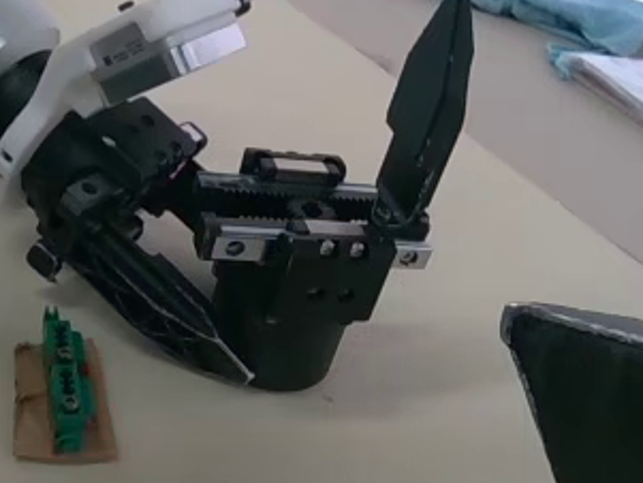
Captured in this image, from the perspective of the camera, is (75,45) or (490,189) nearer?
(75,45)

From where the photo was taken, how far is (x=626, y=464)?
0.281 feet

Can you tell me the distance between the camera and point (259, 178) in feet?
0.917

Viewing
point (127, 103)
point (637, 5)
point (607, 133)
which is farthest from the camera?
point (637, 5)

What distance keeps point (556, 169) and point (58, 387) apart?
0.343 metres

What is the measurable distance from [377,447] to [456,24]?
13.1cm

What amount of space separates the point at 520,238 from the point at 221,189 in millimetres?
191

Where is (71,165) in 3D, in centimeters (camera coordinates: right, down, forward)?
(-8.3, -2.5, 27.3)

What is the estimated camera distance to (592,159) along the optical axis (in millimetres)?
526

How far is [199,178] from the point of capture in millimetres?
274

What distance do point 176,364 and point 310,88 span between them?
0.861ft

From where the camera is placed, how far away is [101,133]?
0.275 m

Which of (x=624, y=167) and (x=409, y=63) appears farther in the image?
(x=624, y=167)

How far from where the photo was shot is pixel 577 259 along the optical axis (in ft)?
1.354

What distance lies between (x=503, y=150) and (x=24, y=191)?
0.988ft

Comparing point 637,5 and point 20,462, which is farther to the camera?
point 637,5

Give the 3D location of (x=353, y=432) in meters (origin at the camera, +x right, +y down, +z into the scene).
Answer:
(0.010, 0.061, 0.272)

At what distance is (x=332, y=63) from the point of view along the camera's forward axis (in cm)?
54.5

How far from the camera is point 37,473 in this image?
0.727 ft

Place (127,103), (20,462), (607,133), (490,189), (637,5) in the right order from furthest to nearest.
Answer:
(637,5)
(607,133)
(490,189)
(127,103)
(20,462)

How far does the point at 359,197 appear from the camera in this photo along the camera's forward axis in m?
0.283

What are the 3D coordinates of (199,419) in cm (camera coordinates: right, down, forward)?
(-3.8, 5.6, 25.8)

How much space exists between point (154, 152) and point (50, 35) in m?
0.069
